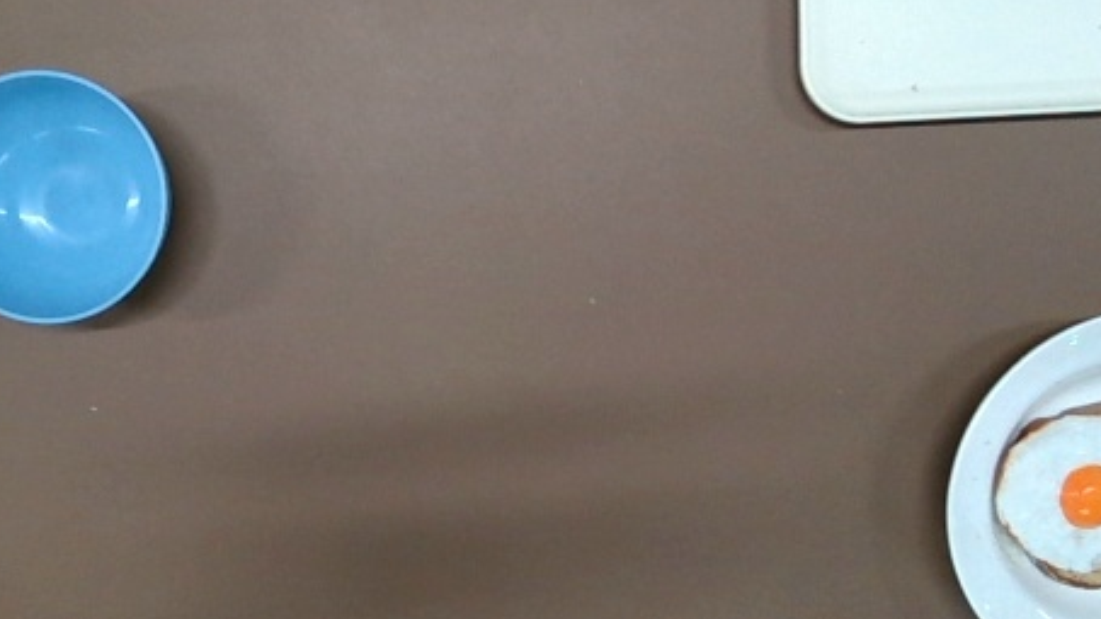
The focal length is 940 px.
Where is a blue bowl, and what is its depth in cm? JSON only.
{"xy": [44, 197], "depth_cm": 54.0}
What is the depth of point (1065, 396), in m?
0.530
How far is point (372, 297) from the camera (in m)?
0.551
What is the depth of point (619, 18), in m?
0.533
